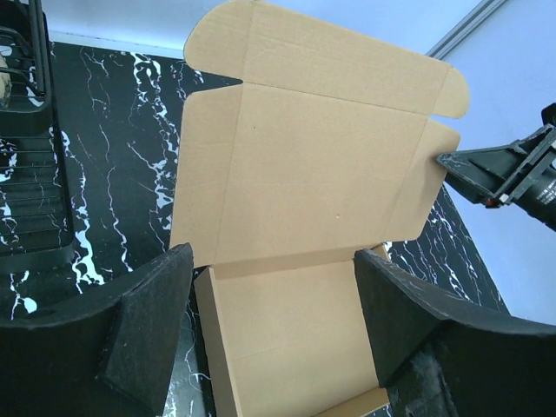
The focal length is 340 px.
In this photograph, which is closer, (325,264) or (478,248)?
(325,264)

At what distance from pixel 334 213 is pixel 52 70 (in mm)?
389

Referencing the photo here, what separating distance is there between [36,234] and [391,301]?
36.2 cm

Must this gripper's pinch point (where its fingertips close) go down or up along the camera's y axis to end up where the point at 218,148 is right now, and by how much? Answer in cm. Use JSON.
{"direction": "up", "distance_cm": 7.2}

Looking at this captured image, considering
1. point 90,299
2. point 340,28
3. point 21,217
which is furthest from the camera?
point 21,217

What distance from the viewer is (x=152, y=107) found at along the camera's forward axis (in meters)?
0.465

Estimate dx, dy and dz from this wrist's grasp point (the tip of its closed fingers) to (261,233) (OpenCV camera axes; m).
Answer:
(-0.016, 0.003, 0.207)

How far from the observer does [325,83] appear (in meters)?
0.312

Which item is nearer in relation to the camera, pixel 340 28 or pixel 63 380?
pixel 63 380

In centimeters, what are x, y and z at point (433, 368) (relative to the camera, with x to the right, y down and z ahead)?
(3.5, 3.6, 7.6)

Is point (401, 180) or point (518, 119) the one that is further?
point (518, 119)

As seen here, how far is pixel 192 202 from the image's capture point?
0.291 metres

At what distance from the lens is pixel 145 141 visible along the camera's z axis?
438mm

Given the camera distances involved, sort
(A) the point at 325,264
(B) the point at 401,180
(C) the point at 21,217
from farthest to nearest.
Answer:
(A) the point at 325,264
(B) the point at 401,180
(C) the point at 21,217

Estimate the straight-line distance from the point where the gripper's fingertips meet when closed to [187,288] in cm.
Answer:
3.9

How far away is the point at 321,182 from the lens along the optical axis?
14.50 inches

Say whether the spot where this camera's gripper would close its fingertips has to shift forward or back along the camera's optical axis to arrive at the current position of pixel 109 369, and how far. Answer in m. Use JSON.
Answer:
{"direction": "back", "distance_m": 0.074}

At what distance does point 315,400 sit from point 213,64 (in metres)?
0.379

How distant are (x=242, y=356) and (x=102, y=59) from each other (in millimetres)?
429

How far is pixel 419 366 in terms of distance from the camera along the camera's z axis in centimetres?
8.4

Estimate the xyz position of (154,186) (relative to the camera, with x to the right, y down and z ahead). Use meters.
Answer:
(-0.155, -0.031, 0.419)

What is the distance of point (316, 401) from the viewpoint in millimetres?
402

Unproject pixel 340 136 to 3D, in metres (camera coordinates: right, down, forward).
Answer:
(0.064, -0.078, 0.352)

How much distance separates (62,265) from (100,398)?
1.042 ft

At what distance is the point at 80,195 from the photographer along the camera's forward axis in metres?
0.372

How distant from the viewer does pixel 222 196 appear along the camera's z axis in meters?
0.309

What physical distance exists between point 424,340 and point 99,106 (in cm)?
46.5
